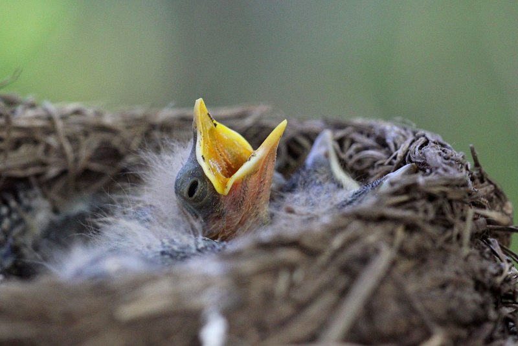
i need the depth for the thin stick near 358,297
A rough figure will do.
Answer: 22 cm.
